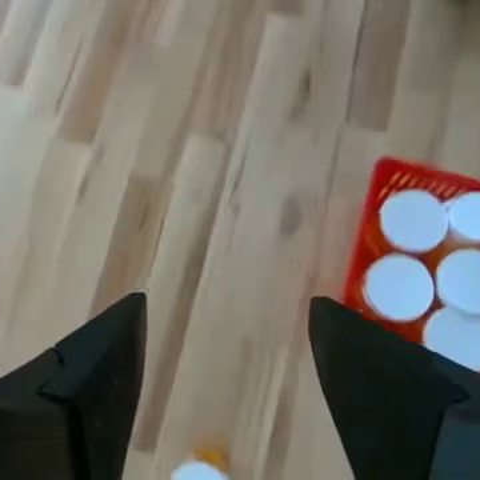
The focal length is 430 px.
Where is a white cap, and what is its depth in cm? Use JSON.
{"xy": [412, 212], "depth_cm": 31.0}
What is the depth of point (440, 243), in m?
0.31
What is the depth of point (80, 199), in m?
0.40
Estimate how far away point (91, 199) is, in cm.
40.2
